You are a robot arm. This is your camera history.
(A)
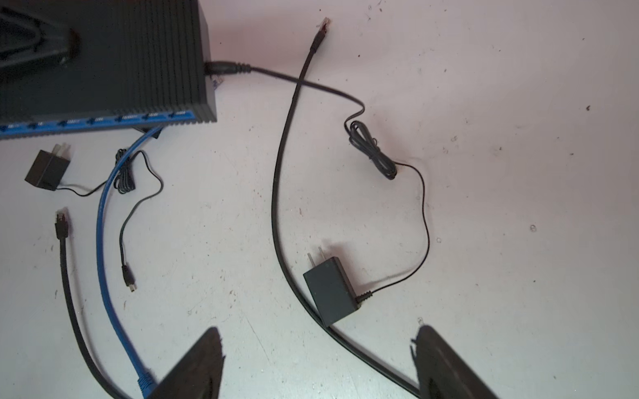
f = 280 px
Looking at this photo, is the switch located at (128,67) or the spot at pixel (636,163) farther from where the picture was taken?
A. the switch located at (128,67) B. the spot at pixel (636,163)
B.

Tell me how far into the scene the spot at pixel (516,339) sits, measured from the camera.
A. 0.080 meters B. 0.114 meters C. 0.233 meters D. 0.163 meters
C.

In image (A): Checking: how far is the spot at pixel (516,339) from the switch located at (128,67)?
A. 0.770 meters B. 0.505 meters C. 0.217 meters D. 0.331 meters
D.

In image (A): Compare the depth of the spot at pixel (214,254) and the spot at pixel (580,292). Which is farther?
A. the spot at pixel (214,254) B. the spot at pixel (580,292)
A.

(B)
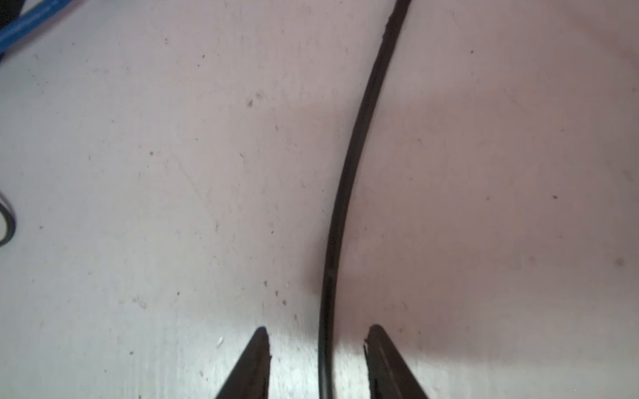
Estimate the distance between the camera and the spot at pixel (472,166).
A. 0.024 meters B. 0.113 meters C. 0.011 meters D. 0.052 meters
B.

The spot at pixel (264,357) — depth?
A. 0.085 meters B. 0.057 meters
A.

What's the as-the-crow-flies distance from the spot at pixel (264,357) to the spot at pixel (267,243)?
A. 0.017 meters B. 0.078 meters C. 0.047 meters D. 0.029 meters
C.

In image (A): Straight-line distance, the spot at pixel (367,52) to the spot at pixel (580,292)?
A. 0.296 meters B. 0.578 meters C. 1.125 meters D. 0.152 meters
A.

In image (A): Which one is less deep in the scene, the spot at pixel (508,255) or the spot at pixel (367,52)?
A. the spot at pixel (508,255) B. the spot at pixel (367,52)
A.

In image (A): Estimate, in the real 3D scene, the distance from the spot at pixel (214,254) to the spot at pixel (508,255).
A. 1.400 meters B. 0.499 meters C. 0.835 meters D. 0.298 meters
D.

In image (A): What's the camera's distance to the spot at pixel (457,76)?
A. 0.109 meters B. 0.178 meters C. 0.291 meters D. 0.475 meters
C.

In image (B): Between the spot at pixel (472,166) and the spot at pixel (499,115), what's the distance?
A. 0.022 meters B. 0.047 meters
A.

